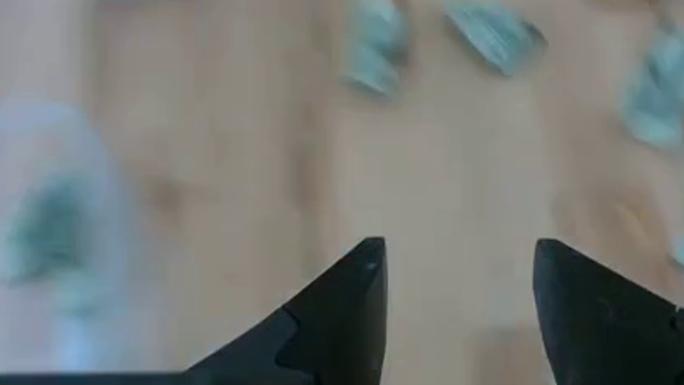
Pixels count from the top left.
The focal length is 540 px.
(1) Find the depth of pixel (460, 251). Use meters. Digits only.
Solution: 0.222
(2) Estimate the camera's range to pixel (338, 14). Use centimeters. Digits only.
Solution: 28.3
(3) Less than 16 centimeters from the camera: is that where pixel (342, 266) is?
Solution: Yes.
